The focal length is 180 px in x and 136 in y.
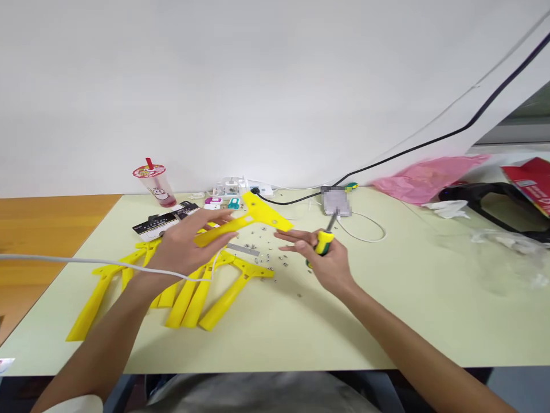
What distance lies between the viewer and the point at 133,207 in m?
0.546

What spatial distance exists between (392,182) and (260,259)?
591mm

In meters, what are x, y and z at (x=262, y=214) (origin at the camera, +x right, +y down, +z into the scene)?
(-0.020, 0.016, 0.280)

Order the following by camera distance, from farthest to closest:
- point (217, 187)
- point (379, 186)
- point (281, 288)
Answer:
point (379, 186)
point (217, 187)
point (281, 288)

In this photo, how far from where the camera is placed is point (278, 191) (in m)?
0.702

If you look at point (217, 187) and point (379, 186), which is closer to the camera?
point (217, 187)

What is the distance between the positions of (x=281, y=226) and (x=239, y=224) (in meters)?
0.066

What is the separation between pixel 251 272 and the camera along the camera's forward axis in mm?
415

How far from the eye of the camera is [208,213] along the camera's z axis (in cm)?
23.1

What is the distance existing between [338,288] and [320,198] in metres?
0.427

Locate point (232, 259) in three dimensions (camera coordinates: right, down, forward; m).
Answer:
(-0.105, 0.170, 0.430)

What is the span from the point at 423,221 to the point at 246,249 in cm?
54.2

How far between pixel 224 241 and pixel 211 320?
22.9cm

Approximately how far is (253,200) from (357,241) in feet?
1.333

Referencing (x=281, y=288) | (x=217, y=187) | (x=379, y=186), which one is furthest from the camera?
(x=379, y=186)

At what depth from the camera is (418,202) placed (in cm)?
72.1

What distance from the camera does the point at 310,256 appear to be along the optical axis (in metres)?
0.301

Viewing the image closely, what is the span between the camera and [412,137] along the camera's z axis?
23.92 inches

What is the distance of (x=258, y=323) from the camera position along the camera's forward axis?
1.094ft

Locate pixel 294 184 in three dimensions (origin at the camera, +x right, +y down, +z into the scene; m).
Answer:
(0.064, -0.106, 0.687)

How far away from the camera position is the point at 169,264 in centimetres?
20.3
